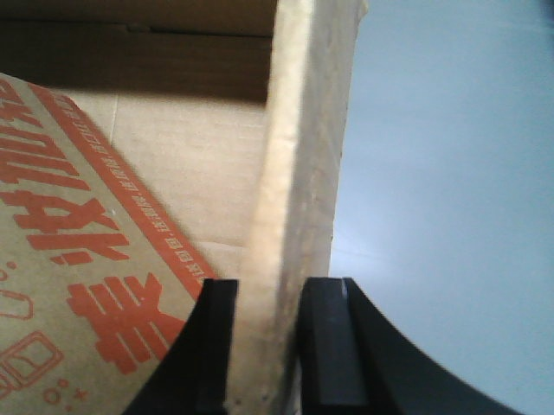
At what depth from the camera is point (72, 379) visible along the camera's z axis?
141mm

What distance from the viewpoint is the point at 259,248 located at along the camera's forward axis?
81mm

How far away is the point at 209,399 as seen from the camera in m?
0.069

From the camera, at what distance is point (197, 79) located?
0.960 feet

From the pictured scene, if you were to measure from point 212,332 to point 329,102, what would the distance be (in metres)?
0.076

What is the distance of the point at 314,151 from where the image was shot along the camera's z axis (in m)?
0.110

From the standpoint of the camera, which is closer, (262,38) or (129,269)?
(129,269)

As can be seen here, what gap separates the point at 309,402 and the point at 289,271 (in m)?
0.025

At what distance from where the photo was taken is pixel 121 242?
21.6 cm

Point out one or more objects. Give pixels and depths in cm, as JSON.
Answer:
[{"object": "orange-printed panel", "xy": [78, 286], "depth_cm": 16.9}]

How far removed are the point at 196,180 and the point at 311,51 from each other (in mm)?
197

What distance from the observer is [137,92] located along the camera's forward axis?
0.973 feet

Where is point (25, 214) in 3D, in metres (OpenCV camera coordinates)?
(-0.104, 0.009, 0.178)

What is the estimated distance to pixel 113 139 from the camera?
29.1cm

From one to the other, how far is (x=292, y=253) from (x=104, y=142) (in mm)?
226

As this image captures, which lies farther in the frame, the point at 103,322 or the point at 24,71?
the point at 24,71

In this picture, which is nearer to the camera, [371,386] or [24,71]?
[371,386]

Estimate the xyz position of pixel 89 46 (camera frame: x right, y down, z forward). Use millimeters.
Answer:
(-135, -107, 311)
